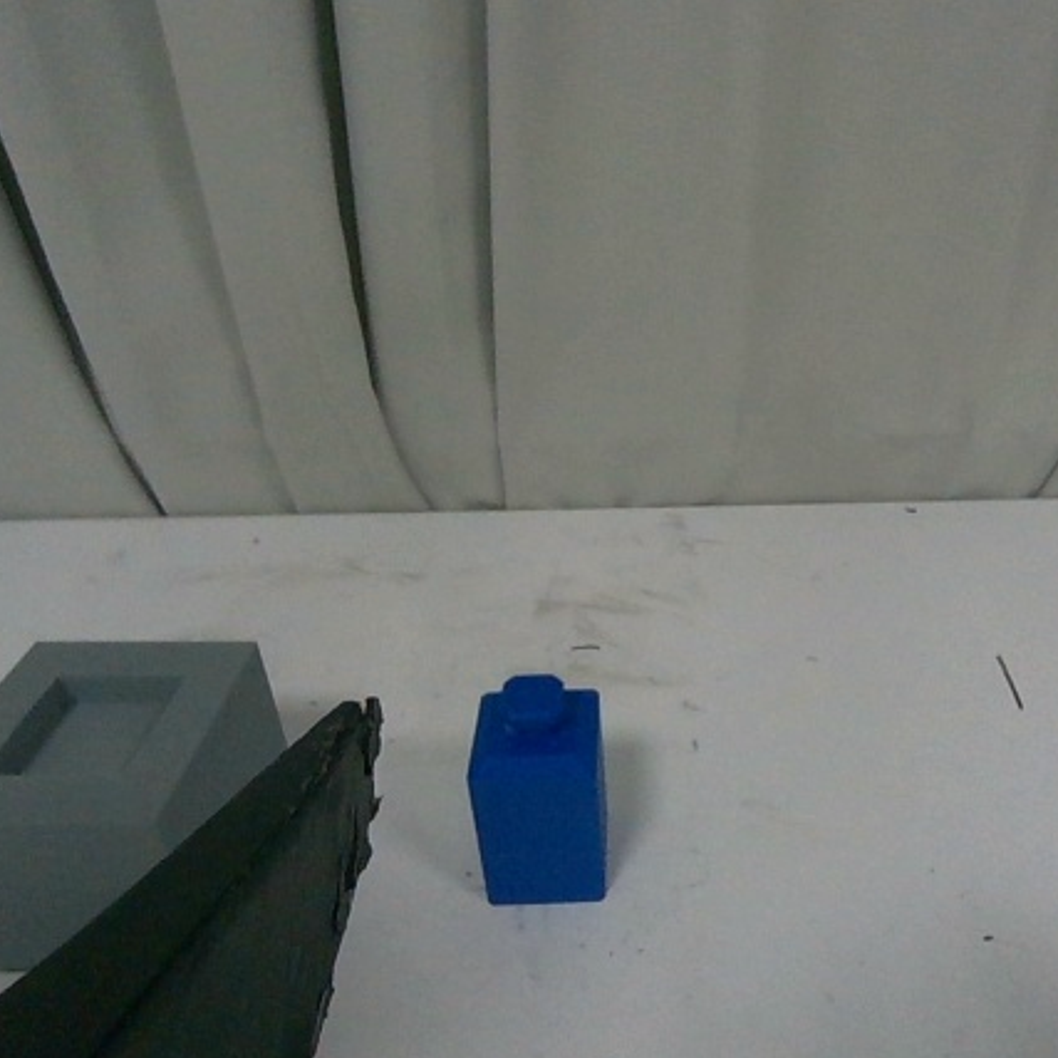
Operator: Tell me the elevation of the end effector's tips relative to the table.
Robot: ~0.258 meters.
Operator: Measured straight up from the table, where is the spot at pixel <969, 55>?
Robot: ~0.268 meters.
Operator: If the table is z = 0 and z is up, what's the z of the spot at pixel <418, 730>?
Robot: ~0.000 meters.
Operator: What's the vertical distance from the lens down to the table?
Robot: ~0.329 meters.
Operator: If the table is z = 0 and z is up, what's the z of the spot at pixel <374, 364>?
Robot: ~0.113 meters.
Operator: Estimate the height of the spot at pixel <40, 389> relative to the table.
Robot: ~0.101 meters.
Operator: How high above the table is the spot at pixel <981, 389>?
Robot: ~0.086 meters.
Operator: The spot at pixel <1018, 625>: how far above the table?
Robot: ~0.000 meters.
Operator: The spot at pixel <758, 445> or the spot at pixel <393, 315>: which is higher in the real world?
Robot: The spot at pixel <393, 315>.
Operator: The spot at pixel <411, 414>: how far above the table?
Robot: ~0.079 meters.
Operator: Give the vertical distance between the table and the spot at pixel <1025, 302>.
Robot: ~0.141 meters.
